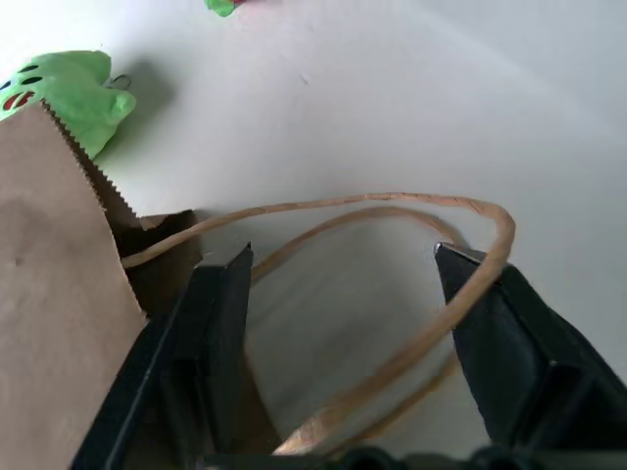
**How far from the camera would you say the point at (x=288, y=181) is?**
Approx. 6.6 in.

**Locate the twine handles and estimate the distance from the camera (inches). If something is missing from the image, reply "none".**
(x=392, y=210), 5.7 in

